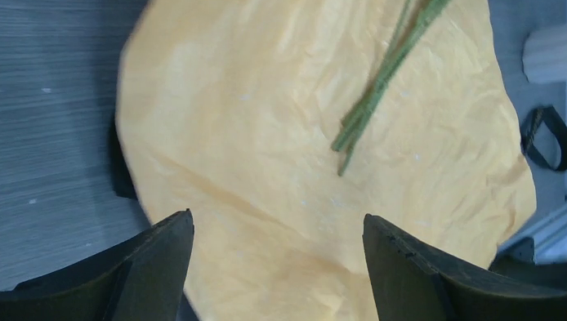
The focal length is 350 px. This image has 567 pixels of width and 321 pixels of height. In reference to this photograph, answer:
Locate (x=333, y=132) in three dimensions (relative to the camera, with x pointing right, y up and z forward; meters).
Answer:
(0.051, 0.028, 0.357)

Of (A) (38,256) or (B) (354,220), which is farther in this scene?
(B) (354,220)

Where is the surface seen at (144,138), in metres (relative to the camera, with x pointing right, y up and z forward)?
(-0.087, 0.014, 0.221)

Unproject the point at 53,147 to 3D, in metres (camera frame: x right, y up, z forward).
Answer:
(-0.152, 0.009, 0.231)

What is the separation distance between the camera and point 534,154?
600mm

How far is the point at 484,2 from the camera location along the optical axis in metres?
0.49

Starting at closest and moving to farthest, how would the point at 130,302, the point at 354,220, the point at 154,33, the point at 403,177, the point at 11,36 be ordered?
the point at 130,302
the point at 154,33
the point at 11,36
the point at 354,220
the point at 403,177

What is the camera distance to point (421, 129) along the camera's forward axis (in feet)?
1.41

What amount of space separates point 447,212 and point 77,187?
424 mm

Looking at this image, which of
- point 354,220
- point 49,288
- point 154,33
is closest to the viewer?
point 49,288

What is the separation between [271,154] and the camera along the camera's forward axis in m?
0.31

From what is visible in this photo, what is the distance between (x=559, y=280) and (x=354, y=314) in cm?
20.2

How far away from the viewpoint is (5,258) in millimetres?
219

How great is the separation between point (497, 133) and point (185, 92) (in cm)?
45.4

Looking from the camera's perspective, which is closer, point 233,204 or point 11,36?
point 11,36

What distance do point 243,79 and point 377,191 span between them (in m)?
0.21

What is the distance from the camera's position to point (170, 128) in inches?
9.10

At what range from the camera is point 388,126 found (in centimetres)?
39.9

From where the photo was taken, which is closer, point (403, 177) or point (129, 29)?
point (129, 29)

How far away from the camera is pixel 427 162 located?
43.9 cm

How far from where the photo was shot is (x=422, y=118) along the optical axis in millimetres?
431

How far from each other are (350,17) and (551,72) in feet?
1.30
